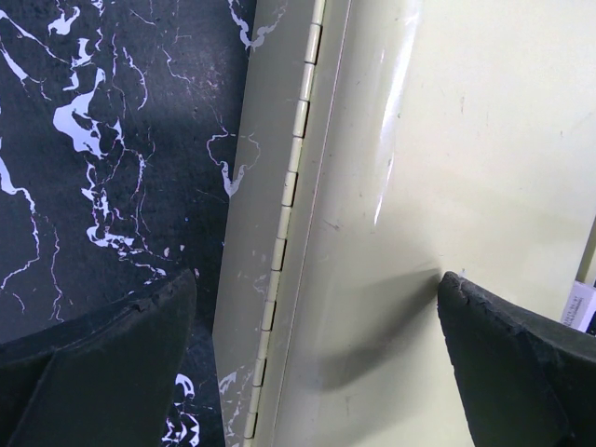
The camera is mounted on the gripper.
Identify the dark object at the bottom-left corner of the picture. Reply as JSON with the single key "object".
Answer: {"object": "gripper finger"}
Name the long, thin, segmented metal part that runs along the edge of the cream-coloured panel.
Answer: a piano hinge
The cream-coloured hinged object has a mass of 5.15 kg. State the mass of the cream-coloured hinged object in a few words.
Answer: 5.15 kg
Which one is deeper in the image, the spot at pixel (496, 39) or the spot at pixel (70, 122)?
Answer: The spot at pixel (70, 122)
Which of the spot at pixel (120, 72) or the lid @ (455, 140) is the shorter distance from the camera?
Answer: The lid @ (455, 140)
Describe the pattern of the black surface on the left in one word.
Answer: marbled
